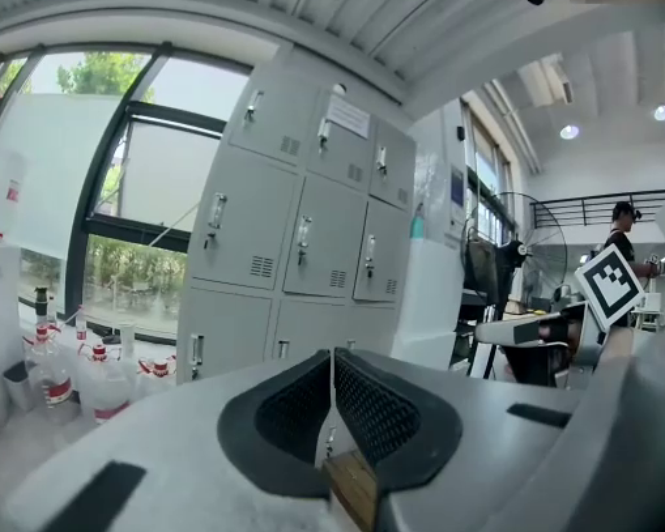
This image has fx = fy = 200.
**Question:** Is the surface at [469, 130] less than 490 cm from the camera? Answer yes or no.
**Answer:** yes

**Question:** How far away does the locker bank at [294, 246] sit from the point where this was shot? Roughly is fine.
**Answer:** about 67 cm

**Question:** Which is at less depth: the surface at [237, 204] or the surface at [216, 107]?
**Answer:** the surface at [237, 204]

